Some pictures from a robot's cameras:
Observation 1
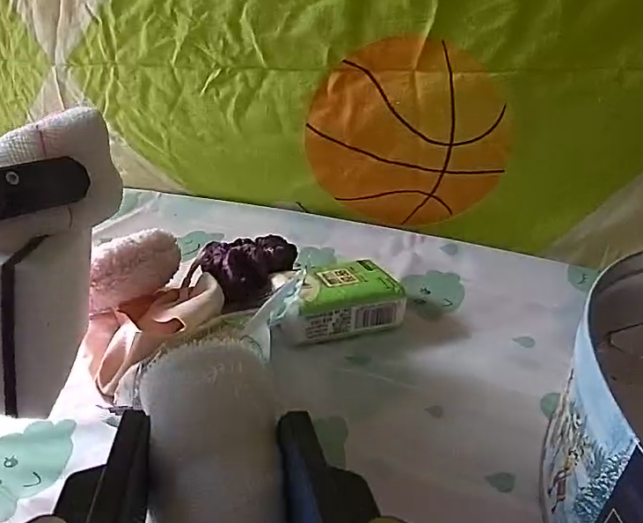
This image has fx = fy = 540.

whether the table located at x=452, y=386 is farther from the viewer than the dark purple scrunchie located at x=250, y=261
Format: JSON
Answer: {"answer": false}
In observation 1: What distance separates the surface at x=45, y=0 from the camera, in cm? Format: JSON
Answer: {"answer_cm": 40.9}
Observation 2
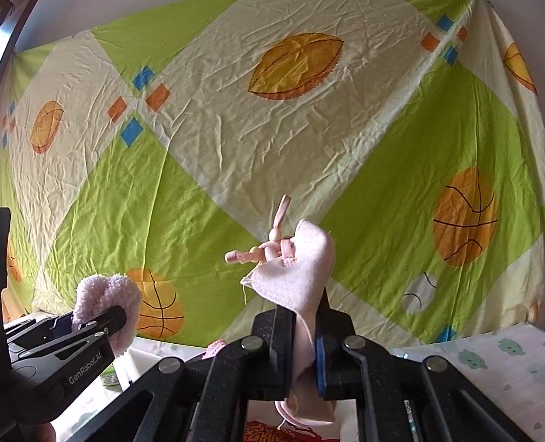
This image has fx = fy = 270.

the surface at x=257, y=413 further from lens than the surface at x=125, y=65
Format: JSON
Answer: {"answer": false}
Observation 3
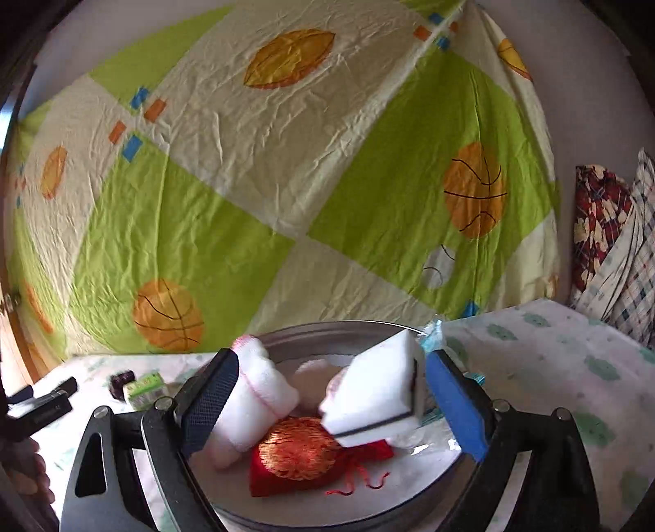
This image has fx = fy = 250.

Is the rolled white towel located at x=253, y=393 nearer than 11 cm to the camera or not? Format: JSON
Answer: {"answer": false}
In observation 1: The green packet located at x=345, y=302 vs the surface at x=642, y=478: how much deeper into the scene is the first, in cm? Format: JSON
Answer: {"answer_cm": 16.0}
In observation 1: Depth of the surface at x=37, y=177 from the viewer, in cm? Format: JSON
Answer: {"answer_cm": 15.8}
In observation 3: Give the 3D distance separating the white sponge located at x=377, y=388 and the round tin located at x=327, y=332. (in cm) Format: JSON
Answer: {"answer_cm": 17.9}
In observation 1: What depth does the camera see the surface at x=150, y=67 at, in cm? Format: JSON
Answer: {"answer_cm": 40.7}
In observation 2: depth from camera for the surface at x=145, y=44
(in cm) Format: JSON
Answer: {"answer_cm": 38.1}
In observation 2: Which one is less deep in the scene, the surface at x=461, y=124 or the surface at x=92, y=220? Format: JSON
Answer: {"answer": "surface at x=461, y=124"}
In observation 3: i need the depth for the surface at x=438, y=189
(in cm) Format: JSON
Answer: {"answer_cm": 35.1}
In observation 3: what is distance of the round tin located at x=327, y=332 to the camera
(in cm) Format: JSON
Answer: {"answer_cm": 32.6}
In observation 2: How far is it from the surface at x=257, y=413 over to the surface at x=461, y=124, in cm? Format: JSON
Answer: {"answer_cm": 50.0}
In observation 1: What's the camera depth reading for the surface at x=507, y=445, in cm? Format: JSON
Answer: {"answer_cm": 23.0}
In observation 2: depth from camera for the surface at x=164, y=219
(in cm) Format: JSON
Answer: {"answer_cm": 38.8}
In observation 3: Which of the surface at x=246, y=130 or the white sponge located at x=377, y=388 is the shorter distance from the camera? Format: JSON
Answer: {"answer": "white sponge located at x=377, y=388"}
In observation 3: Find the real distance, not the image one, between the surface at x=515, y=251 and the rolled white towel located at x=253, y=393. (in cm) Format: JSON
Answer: {"answer_cm": 47.1}
